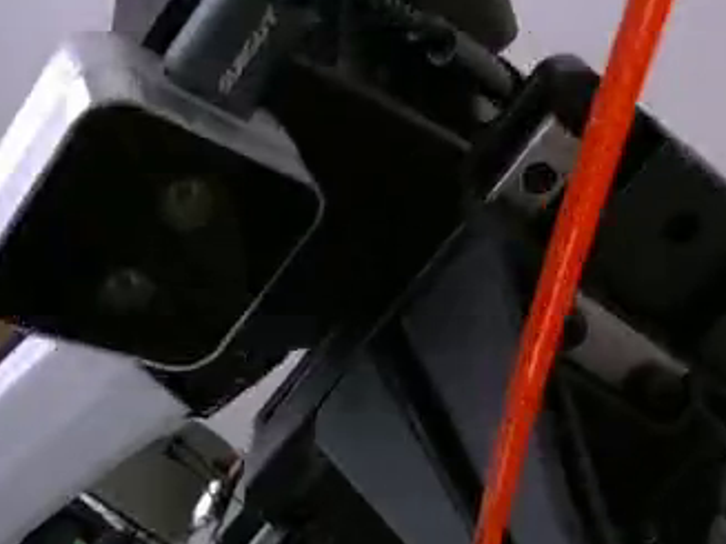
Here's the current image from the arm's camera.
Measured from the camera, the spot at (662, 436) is 5.4 inches away.
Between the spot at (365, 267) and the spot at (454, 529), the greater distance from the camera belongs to the spot at (365, 267).
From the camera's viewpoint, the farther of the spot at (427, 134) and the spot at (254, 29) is the spot at (427, 134).
